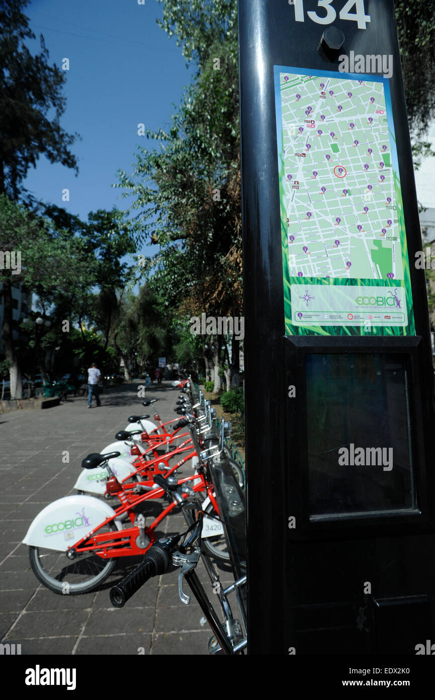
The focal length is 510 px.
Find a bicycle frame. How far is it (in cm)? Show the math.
Location: (125, 536)
Edge pixels: (71, 557), (207, 483)
Apparent size = √((207 - 71)² + (557 - 483)²) = 155 px
Actual size ≈ 82.8 cm
Depth = focal length · actual size / apparent size = 510 · 82.8 / 155 = 272.4 cm
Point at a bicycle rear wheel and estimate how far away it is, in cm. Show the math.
Location: (71, 568)
Edge pixels: (33, 570), (115, 565)
Apparent size = √((115 - 33)² + (570 - 565)²) = 82 px
Actual size ≈ 45.3 cm
Depth = focal length · actual size / apparent size = 510 · 45.3 / 82 = 281.7 cm
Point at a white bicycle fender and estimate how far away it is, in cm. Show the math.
Location: (67, 521)
Edge pixels: (22, 540), (109, 505)
Apparent size = √((109 - 22)² + (540 - 505)²) = 94 px
Actual size ≈ 49.1 cm
Depth = focal length · actual size / apparent size = 510 · 49.1 / 94 = 266.4 cm
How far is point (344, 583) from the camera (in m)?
1.22
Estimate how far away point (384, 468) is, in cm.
127.0
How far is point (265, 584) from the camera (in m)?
1.21
